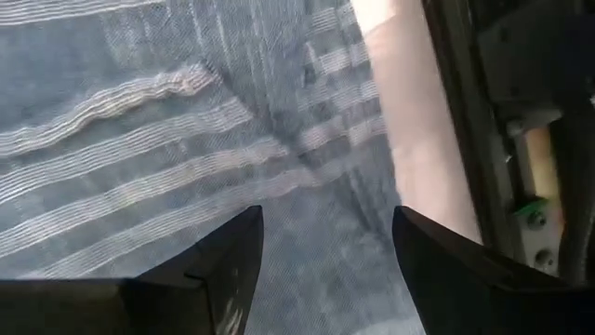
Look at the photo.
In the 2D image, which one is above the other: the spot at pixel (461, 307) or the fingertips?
In the 2D image, the fingertips are above the spot at pixel (461, 307).
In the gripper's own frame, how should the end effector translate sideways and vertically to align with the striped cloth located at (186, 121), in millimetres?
It's 52 millimetres left and 34 millimetres up in the gripper's frame.
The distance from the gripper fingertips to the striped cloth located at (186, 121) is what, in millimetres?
63 millimetres, roughly.
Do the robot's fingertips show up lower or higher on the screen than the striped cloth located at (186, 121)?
The robot's fingertips are lower in the image.
